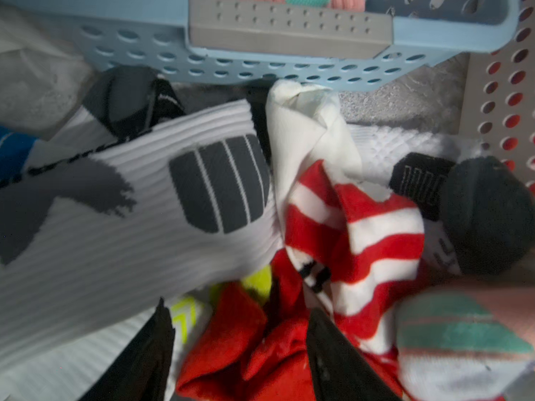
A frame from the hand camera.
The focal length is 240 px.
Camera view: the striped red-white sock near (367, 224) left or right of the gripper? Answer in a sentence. Aligning the TCP with the striped red-white sock near (367, 224) requires a shift to the right.
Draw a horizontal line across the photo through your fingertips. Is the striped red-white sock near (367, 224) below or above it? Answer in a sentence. In the photo, the striped red-white sock near (367, 224) is above the fingertips.
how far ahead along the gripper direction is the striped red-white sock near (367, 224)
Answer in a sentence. Along the tool axis, the striped red-white sock near (367, 224) sits beyond the tool tip by 3.7 centimeters.
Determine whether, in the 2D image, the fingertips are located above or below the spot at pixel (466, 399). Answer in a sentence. In the 2D image, the fingertips are above the spot at pixel (466, 399).
